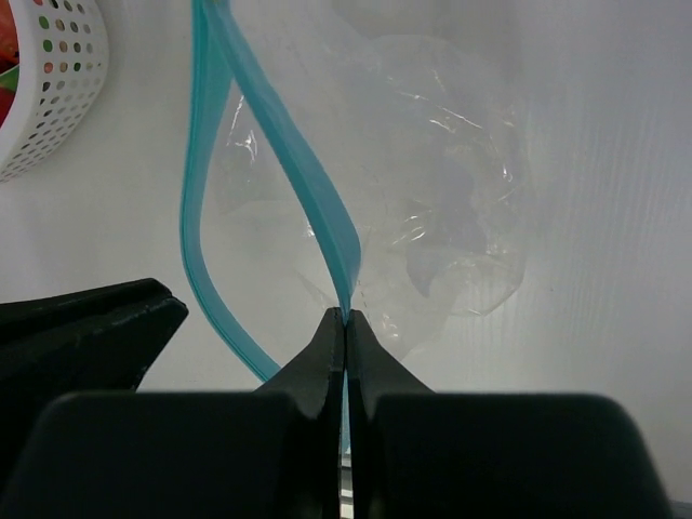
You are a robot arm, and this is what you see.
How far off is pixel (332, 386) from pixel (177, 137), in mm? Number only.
290
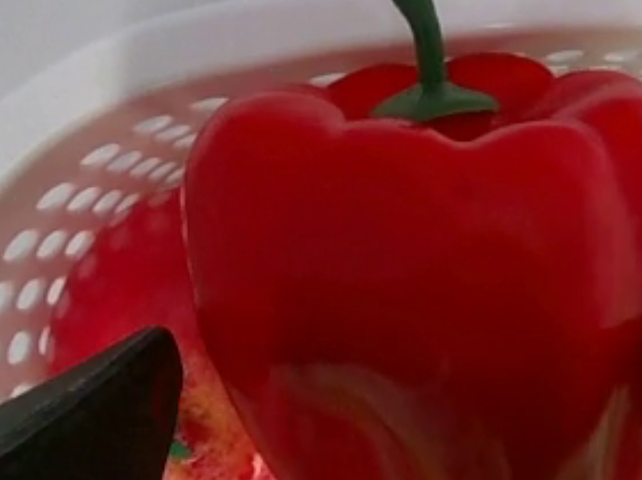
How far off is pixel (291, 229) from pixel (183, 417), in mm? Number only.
67
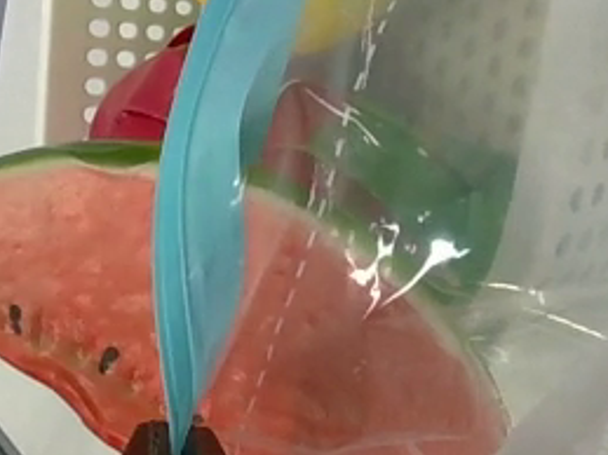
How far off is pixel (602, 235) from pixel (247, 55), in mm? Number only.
158
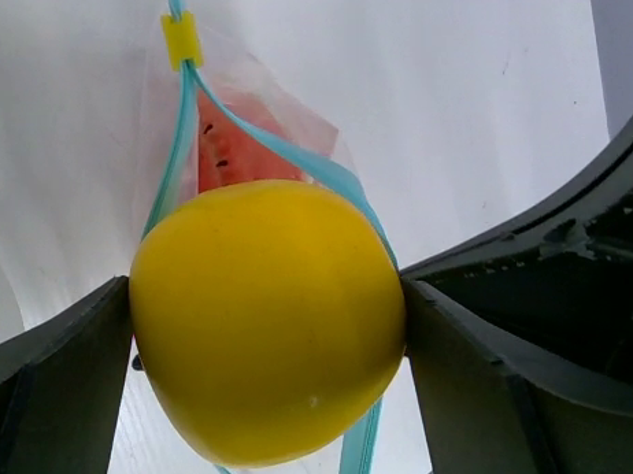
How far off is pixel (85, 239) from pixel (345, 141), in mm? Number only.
188
